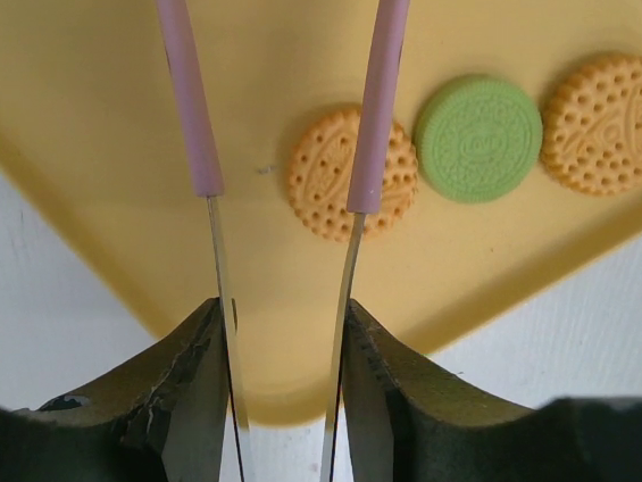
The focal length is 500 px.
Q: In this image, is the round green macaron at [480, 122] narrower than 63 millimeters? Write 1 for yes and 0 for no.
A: 1
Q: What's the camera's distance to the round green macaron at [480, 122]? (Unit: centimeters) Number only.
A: 17.4
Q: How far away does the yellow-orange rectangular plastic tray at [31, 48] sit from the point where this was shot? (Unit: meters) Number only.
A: 0.168
